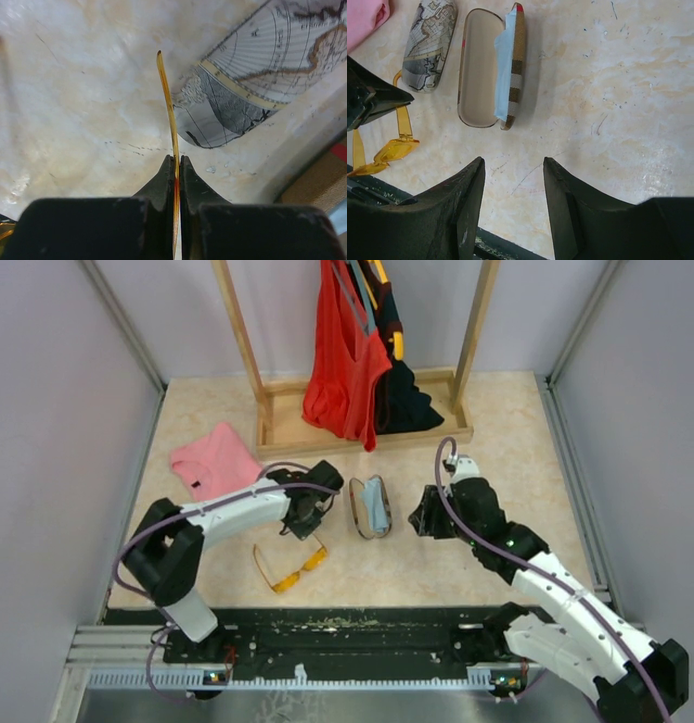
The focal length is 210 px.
how far away is the surface at (366, 24) from the camera in this shot
Options: 8.7 inches | 16.0 inches
Answer: 16.0 inches
The light blue cloth at (503, 65) is how far from the sunglasses at (394, 151)?
Options: 19.1 inches | 12.5 inches | 8.2 inches | 5.4 inches
Answer: 8.2 inches
Which object lies further away from the lens, the light blue cloth at (503, 65) or the surface at (691, 202)?
Options: the surface at (691, 202) | the light blue cloth at (503, 65)
Answer: the light blue cloth at (503, 65)
Depth to the map-print case at (428, 43), please.
Options: 12.6 inches | 7.9 inches
Answer: 12.6 inches
